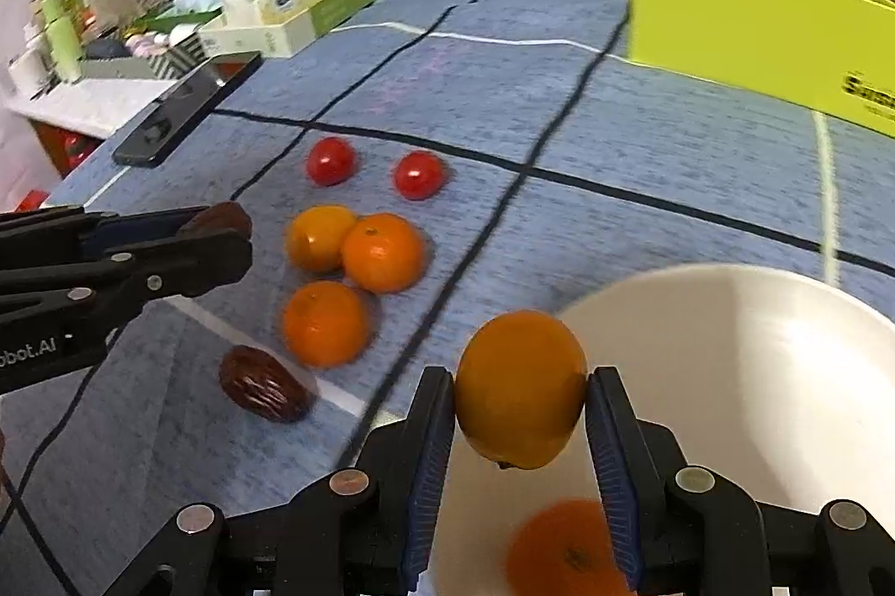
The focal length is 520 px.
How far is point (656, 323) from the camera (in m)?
0.190
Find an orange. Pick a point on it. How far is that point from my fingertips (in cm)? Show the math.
Where the fingertips would meet: pixel (519, 394), depth ≈ 12.9 cm
Orange: pixel (520, 387), depth ≈ 11.2 cm
Forward = object depth − fingertip depth = 11.2 − 12.9 = -1.7 cm
Right of the fingertips ≈ 0.0 cm
Down from the fingertips ≈ -0.6 cm
Straight-line distance = √(forward² + right² + down²) = √((-1.7)² + 0.0² + (-0.6)²) = 1.8 cm
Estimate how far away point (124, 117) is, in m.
0.423
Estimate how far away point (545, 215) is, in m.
0.257
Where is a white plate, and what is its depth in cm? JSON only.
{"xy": [781, 384], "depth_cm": 17.8}
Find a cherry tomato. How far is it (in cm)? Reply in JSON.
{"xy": [333, 156], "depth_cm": 27.9}
